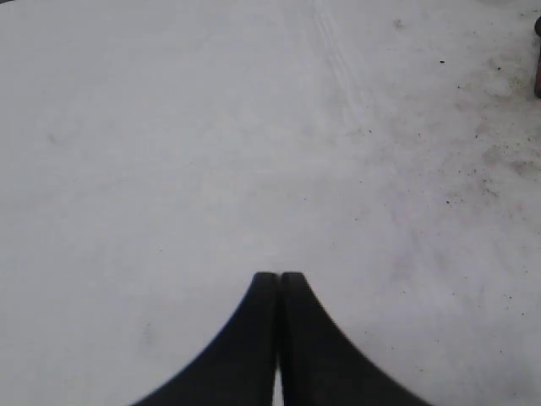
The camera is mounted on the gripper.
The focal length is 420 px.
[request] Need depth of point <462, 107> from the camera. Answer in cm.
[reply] about 26 centimeters
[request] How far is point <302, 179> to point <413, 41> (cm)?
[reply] about 15 centimeters
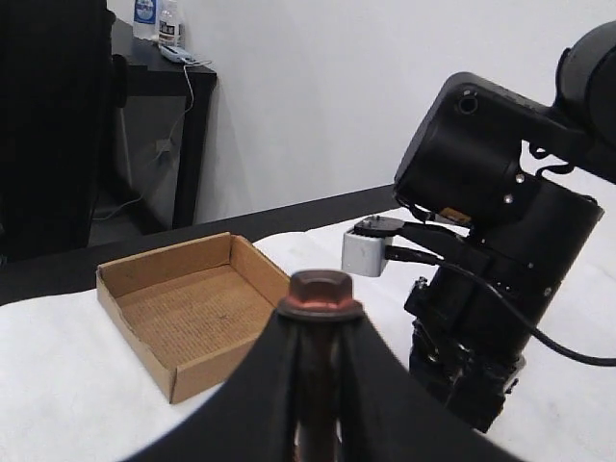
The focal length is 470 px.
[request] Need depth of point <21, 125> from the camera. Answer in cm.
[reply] about 84 centimeters
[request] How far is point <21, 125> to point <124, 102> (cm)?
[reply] about 48 centimeters
